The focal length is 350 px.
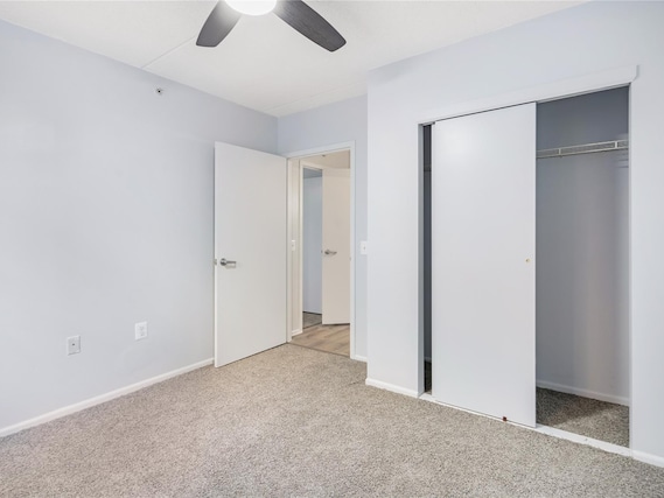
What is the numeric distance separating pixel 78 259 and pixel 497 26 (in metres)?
3.03

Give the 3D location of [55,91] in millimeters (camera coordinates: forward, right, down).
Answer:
(2316, -1746, -998)

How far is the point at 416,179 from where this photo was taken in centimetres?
242

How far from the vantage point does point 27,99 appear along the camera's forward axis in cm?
221

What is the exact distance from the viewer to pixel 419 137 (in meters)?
2.42

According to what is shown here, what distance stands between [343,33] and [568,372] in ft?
9.18

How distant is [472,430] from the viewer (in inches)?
80.1

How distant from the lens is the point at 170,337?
2.96 metres

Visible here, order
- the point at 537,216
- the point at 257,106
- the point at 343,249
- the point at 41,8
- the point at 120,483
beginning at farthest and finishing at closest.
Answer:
the point at 343,249
the point at 257,106
the point at 537,216
the point at 41,8
the point at 120,483

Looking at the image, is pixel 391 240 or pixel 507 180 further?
pixel 391 240

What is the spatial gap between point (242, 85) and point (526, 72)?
217 centimetres

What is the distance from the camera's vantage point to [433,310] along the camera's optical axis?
7.87 ft

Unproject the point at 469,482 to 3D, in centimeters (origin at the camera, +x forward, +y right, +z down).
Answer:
(162, 65, 109)

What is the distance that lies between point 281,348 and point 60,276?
198 cm

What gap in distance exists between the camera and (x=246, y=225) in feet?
11.0

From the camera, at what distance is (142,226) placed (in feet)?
9.06

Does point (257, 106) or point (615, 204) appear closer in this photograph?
point (615, 204)

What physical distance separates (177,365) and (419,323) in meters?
2.03

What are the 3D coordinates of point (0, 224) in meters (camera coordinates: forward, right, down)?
(2.11, -1.89, -0.14)

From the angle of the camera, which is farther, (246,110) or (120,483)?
(246,110)

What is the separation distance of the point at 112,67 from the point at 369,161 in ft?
6.36

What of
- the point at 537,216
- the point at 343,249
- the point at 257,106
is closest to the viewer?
the point at 537,216

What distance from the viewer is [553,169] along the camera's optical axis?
8.16 feet
